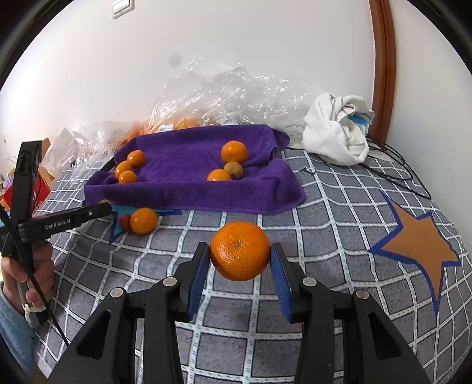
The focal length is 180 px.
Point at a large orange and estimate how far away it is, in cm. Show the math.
Pixel: (239, 248)
Edges: (239, 221), (239, 281)
Apparent size = 281 - 221 = 60 px
Real size: about 3.9 cm
Distance from the camera = focal length * real size / apparent size = 180 * 3.9 / 60 = 11.7 cm
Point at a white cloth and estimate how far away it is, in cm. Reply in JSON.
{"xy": [330, 135], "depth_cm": 25.9}
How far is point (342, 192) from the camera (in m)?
0.23
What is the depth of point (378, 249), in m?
0.15
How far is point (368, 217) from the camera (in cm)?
18.8
